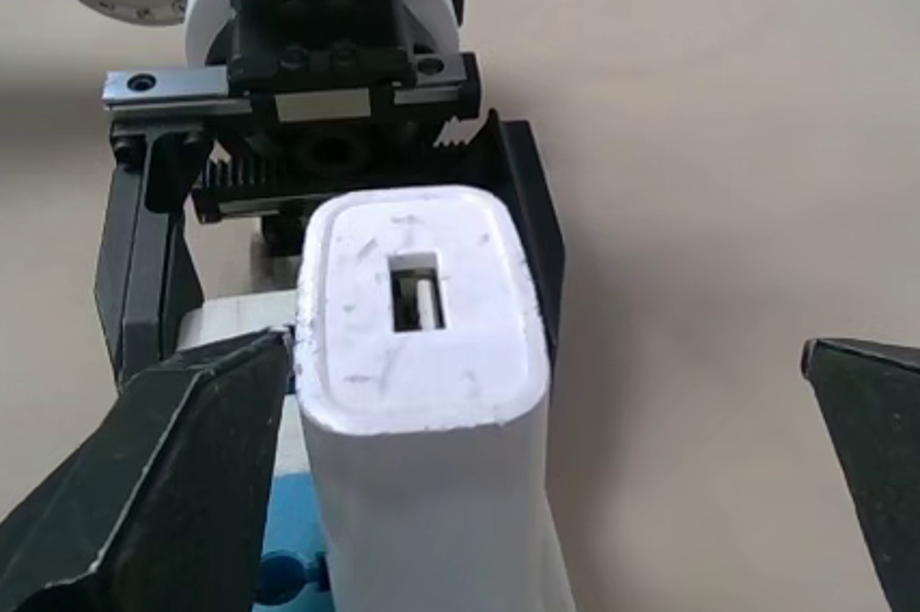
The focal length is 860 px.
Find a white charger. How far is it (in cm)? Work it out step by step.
Location: (423, 429)
Edges: (307, 442), (544, 442)
Span in the image = 544 - 307 = 237 px
Real span ≈ 2.4 cm
Depth = focal length * real span / span in the image = 860 * 2.4 / 237 = 8.7 cm
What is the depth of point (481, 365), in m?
0.086
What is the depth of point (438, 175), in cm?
19.1
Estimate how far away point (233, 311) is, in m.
0.150
